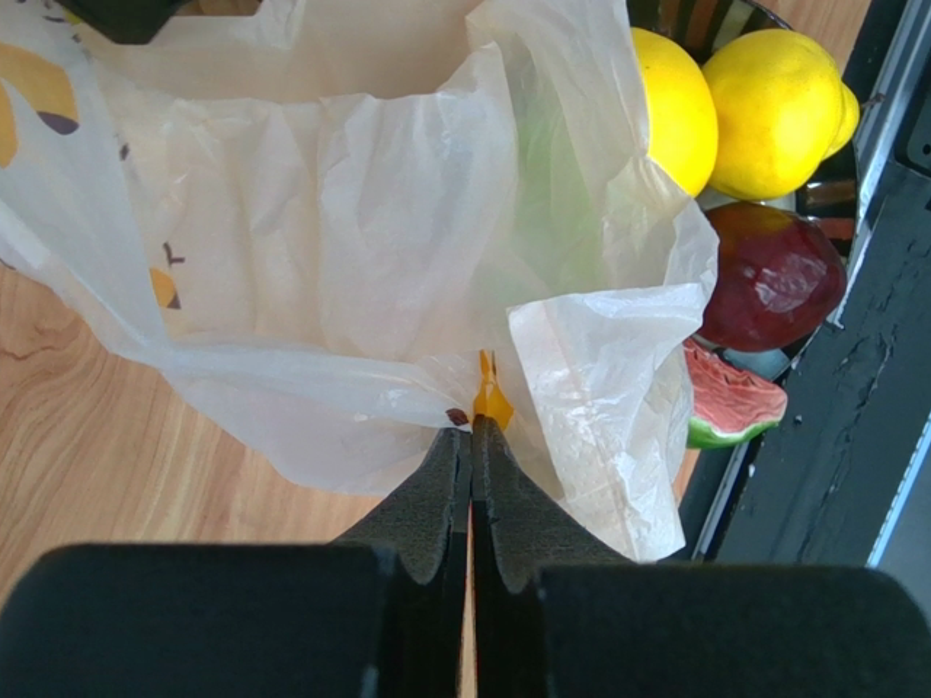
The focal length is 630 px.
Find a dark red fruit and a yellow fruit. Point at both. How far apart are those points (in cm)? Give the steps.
Dark red fruit: at (778, 291), depth ≈ 28.5 cm
Yellow fruit: at (774, 80), depth ≈ 27.3 cm
Gap in the image plane ≈ 9.2 cm
Depth gap = 28.5 - 27.3 = 1.2 cm
Total distance = √(gap in the image plane² + depth gap²) = √(9.2² + 1.2²) = 9.3 cm
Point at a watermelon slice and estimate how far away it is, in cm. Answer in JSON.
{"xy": [739, 400], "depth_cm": 32.2}
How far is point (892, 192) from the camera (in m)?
0.378
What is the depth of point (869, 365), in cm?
39.7
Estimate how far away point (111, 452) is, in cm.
30.5
